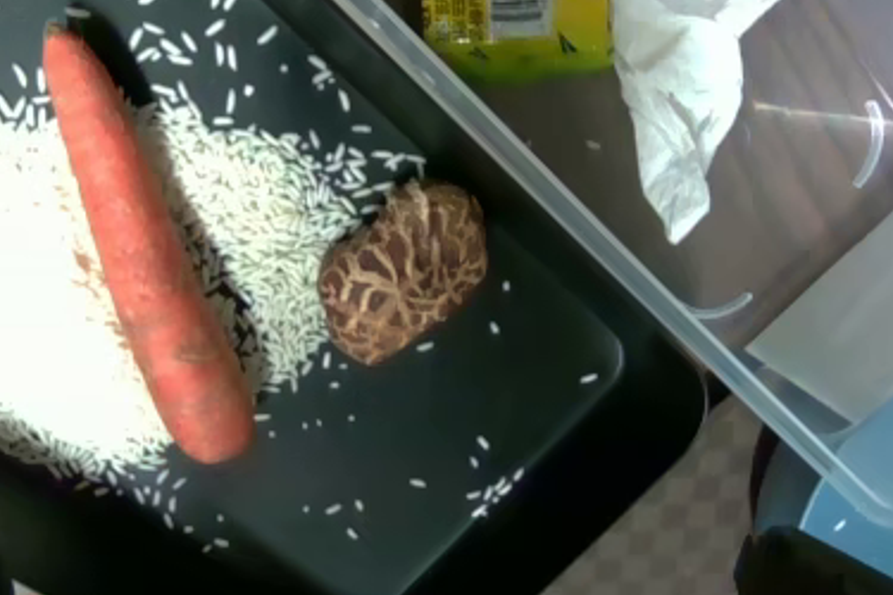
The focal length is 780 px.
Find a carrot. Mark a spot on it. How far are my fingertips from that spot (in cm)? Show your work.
Where the fingertips would meet: pixel (369, 571), depth ≈ 9.5 cm
Carrot: pixel (177, 341), depth ≈ 22.7 cm
Forward = object depth − fingertip depth = 22.7 − 9.5 = 13.2 cm
Right of the fingertips ≈ -5.8 cm
Down from the fingertips ≈ -2.1 cm
Total distance = √(forward² + right² + down²) = √(13.2² + (-5.8)² + (-2.1)²) = 14.6 cm
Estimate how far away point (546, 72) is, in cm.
23.3
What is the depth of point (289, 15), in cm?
22.9
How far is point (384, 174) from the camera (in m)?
0.249
